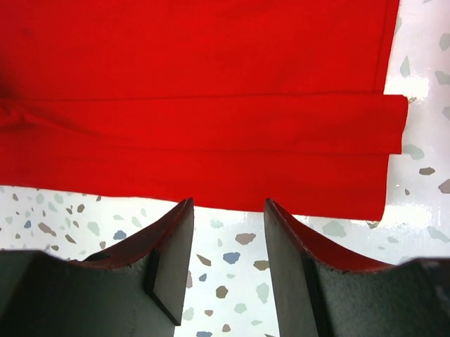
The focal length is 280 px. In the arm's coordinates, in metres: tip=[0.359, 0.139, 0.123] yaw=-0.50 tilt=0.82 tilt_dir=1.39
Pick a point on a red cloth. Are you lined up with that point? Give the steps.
Red cloth: pixel (232, 104)
Going straight down, the gripper lands at: (267, 180)
Offset right in the image ≈ -0.032 m
Offset up in the image ≈ 0.068 m
Image right, in the arm's axes = (cos(yaw), sin(yaw)) = (cos(-0.50), sin(-0.50)) = (0.878, -0.479)
Image up, in the arm's axes = (-sin(yaw), cos(yaw)) = (0.479, 0.878)
Move = offset right × image right + offset up × image up = -0.032 × (0.878, -0.479) + 0.068 × (0.479, 0.878) = (0.004, 0.075) m
Target = tip + move = (0.359, 0.139) + (0.004, 0.075) = (0.363, 0.214) m
Distance to move = √(0.004² + 0.075²) = 0.075 m
Lined up (within 0.02 m)? 0.075 ≥ 0.02, so no
